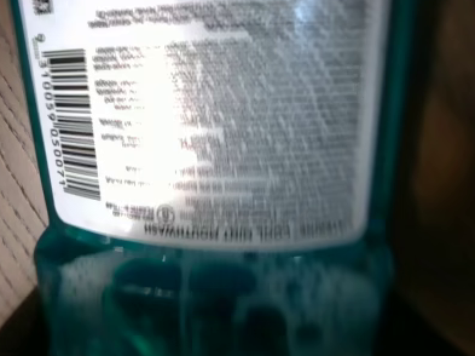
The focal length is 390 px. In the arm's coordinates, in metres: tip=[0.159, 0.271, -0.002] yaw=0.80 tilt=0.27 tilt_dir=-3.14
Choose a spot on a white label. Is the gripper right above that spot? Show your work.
White label: pixel (207, 49)
Where the gripper would land: (197, 280)
Offset right in the picture ≈ 0.007 m
Offset up in the picture ≈ 0.059 m
Picture right, in the arm's axes = (cos(yaw), sin(yaw)) = (cos(0.80), sin(0.80)) = (0.697, 0.717)
Picture up, in the arm's axes = (-sin(yaw), cos(yaw)) = (-0.717, 0.697)
Move = offset right * picture right + offset up * picture up = 0.007 * (0.697, 0.717) + 0.059 * (-0.717, 0.697) = (-0.037, 0.046) m
Goal = tip + move = (0.159, 0.271) + (-0.037, 0.046) = (0.122, 0.317) m
Distance to move = sqrt((-0.037)^2 + 0.046^2) = 0.059 m
Lined up (within 0.02 m)? 0.059 >= 0.02, so no
